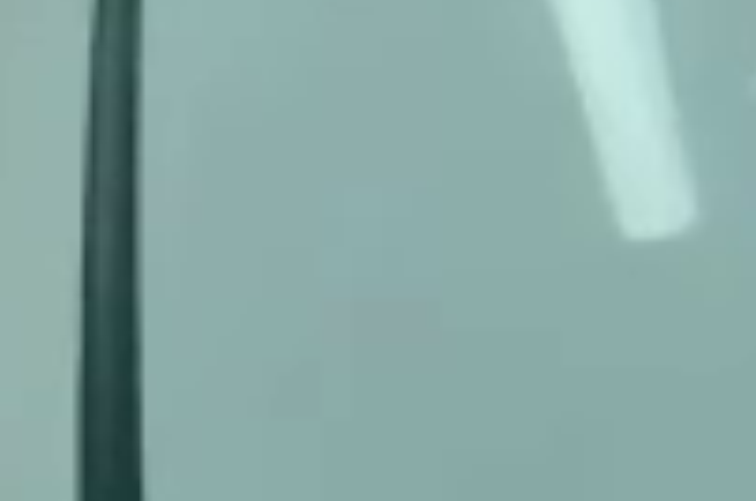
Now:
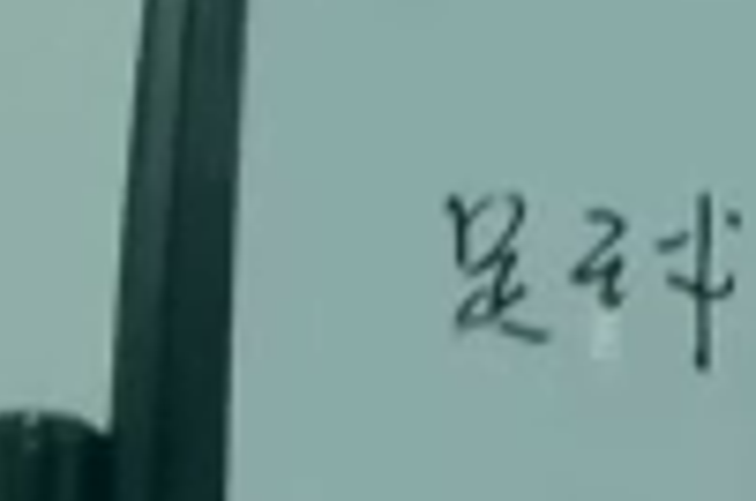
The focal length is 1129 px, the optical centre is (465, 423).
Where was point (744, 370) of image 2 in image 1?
out of view
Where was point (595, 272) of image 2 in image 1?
out of view
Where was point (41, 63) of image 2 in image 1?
out of view
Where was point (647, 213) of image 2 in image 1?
out of view
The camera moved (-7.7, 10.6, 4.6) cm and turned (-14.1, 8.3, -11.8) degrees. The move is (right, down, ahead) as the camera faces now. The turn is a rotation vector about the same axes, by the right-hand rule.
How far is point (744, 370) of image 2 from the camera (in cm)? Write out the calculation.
Same point in image 1: out of view, so can't triangulate
Estimated depth ≈ 16.8 cm
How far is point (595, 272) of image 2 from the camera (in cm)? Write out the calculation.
Same point in image 1: out of view, so can't triangulate
Estimated depth ≈ 17.3 cm
